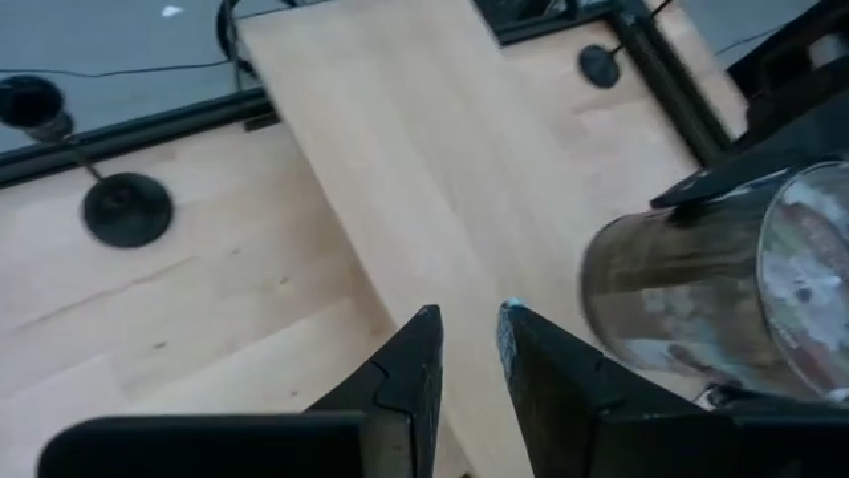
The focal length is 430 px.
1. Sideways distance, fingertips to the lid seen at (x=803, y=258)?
right: 11.5cm
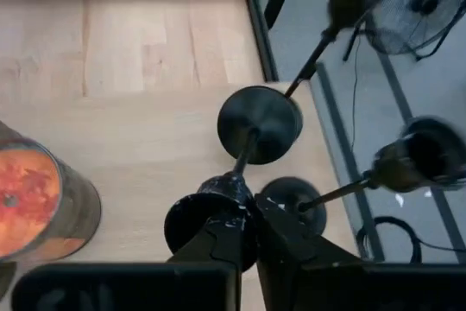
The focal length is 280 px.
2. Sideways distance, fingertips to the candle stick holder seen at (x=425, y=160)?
right: 8.1cm
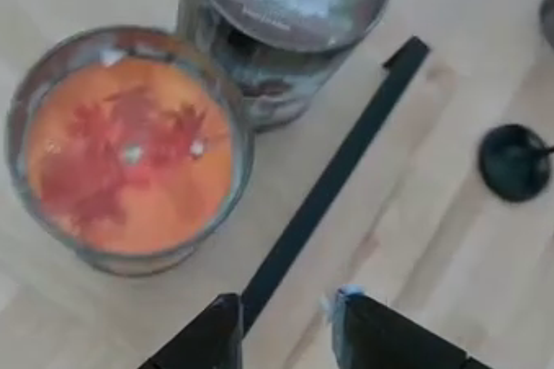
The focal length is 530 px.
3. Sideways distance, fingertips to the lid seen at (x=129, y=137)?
left: 4.6cm
